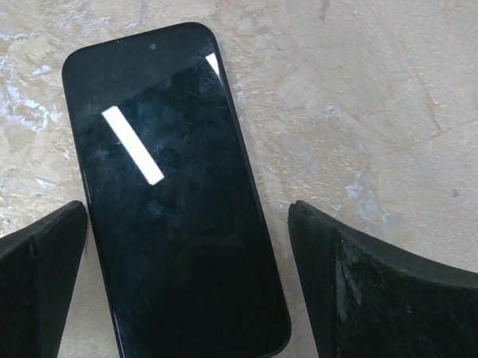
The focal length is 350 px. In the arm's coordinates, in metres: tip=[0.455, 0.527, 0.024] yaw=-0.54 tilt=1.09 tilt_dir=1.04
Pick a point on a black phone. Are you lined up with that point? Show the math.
Black phone: pixel (188, 264)
Where the gripper would land if lowered straight down: (187, 207)
Error right in the image ≈ 0.000 m
Error up in the image ≈ -0.023 m
Image right, in the arm's axes = (cos(yaw), sin(yaw)) = (cos(-0.54), sin(-0.54)) = (0.858, -0.514)
Image up, in the arm's axes = (-sin(yaw), cos(yaw)) = (0.514, 0.858)
Move = error right × image right + error up × image up = 0.000 × (0.858, -0.514) + (-0.023) × (0.514, 0.858) = (-0.012, -0.020) m
Goal = tip + move = (0.455, 0.527) + (-0.012, -0.020) = (0.443, 0.507) m
Length of the move = √((-0.012)² + (-0.020)²) = 0.023 m
Lined up (within 0.02 m)? 0.023 ≥ 0.02, so no
